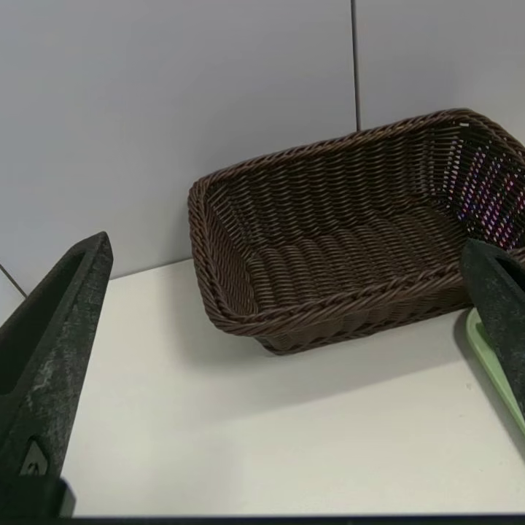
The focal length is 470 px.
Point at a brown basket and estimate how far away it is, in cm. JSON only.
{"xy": [353, 299], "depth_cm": 34.1}
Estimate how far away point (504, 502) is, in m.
0.319
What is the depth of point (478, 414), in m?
0.361
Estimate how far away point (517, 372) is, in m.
0.095
